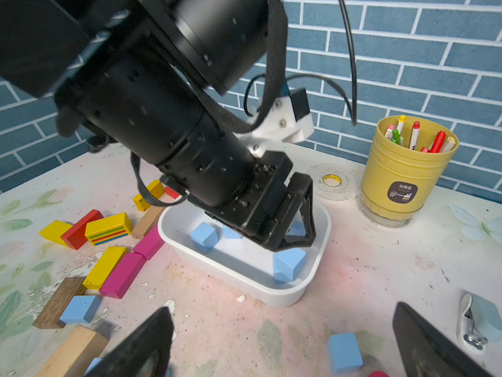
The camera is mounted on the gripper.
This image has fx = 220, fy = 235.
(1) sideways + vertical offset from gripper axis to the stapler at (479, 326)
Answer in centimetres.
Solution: 23.6 cm right / 16.6 cm down
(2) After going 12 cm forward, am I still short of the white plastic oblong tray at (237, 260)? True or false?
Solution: true
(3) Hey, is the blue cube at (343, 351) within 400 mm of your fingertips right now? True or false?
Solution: true
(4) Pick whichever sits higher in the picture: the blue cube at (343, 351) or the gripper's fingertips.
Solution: the gripper's fingertips
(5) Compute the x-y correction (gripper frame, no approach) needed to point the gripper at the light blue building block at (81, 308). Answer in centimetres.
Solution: 26.1 cm left / 17.8 cm down
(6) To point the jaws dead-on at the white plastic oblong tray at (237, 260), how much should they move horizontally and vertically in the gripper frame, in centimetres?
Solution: 6.7 cm left / 17.5 cm down
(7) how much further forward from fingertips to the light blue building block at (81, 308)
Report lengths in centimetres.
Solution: approx. 13.1 cm
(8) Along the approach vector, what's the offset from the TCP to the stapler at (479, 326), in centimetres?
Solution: approx. 10.4 cm
